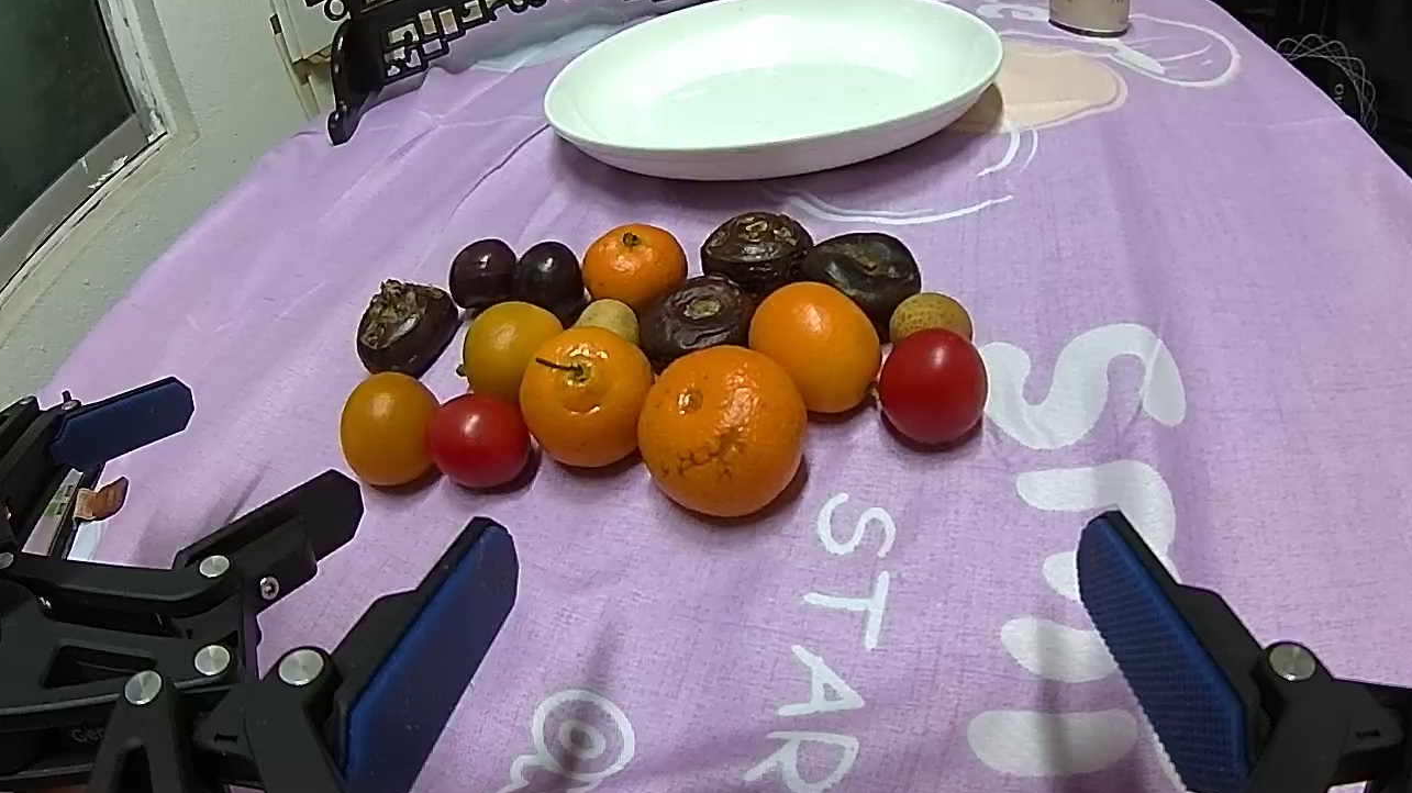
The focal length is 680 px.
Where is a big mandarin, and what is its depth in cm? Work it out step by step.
Location: (720, 426)
Endpoints: (705, 513), (738, 347)
Apparent size = √((738 - 705)² + (513 - 347)²) = 169 px
Actual size ≈ 4.3 cm
Depth = focal length · actual size / apparent size = 680 · 4.3 / 169 = 17.3 cm
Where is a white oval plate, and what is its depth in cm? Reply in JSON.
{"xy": [799, 79], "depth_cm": 39.0}
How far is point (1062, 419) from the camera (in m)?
0.189
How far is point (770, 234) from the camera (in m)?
0.242
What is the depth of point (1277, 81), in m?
0.352
